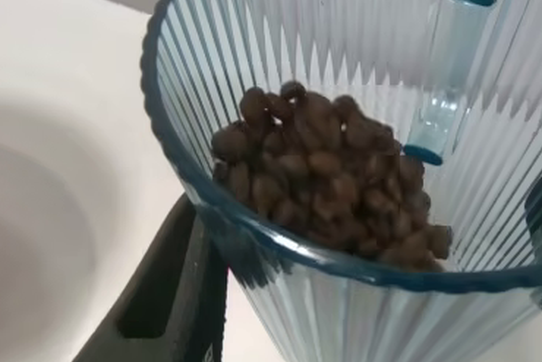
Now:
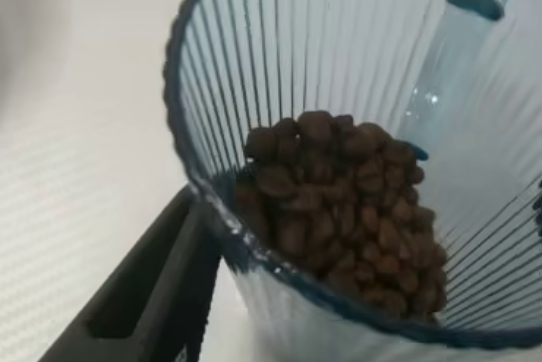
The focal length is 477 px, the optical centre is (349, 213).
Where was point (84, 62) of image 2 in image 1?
hidden
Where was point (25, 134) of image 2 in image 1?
hidden
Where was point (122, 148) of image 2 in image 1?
hidden
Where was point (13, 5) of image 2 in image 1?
[100, 203]
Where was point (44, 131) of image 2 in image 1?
hidden
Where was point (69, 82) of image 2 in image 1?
hidden
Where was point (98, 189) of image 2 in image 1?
out of view
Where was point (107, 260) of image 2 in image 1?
out of view
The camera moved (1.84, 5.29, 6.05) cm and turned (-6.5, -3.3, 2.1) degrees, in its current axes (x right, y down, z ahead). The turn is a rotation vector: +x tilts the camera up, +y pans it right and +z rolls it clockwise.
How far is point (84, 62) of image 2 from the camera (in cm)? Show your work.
Match in image 1: hidden, so can't triangulate
Depth by eye ≈ 18.1 cm
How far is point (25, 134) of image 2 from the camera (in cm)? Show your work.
Match in image 1: hidden, so can't triangulate
Depth by eye ≈ 16.4 cm
